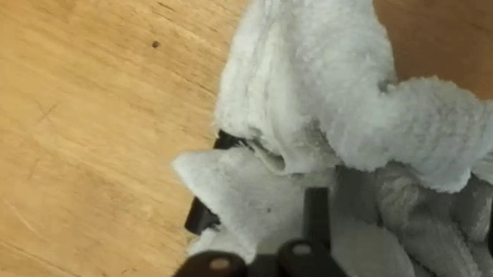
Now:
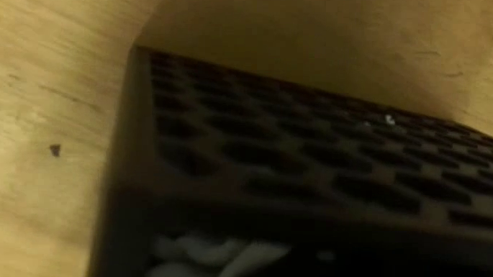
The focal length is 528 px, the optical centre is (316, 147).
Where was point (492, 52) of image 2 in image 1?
out of view
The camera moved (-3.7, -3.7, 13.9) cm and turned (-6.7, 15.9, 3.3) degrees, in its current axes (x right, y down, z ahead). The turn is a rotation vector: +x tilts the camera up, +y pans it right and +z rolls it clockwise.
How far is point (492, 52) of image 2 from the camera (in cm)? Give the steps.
Match in image 1: out of view, so can't triangulate
Depth by eye ~ 21.7 cm
